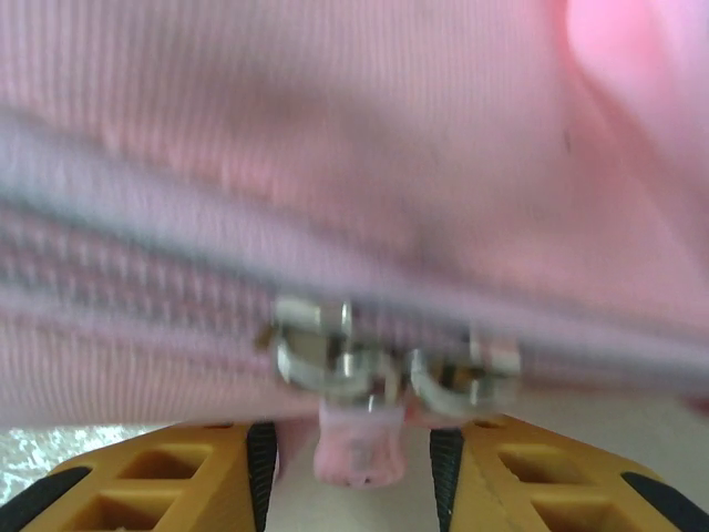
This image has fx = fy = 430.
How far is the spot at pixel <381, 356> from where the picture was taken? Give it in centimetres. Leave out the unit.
6.2
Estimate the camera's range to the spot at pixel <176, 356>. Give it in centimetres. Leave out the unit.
5.9
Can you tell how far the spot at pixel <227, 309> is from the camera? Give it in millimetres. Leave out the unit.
57
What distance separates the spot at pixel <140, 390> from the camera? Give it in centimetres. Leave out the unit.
6.1
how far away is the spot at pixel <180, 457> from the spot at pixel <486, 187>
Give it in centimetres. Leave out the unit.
7.4
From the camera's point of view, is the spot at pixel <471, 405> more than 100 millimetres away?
no
